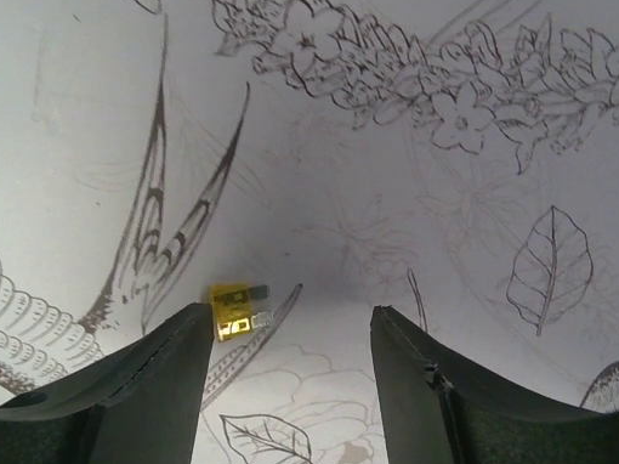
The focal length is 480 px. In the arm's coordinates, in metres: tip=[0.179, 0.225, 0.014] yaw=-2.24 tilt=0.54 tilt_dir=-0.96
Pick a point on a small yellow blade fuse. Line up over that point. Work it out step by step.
Small yellow blade fuse: pixel (239, 305)
Spot straight below the gripper: (277, 306)
Gap right in the image ≈ -0.012 m
Gap up in the image ≈ 0.002 m
Image right, in the arm's axes = (cos(yaw), sin(yaw)) = (cos(-2.24), sin(-2.24)) = (-0.620, -0.784)
Image up, in the arm's axes = (-sin(yaw), cos(yaw)) = (0.784, -0.620)
Move = gap right × image right + gap up × image up = -0.012 × (-0.620, -0.784) + 0.002 × (0.784, -0.620) = (0.009, 0.008) m
Goal = tip + move = (0.179, 0.225) + (0.009, 0.008) = (0.188, 0.233) m
Length of the move = √(0.009² + 0.008²) = 0.012 m
Lined up before moving (within 0.02 m)? 0.012 < 0.02, so yes
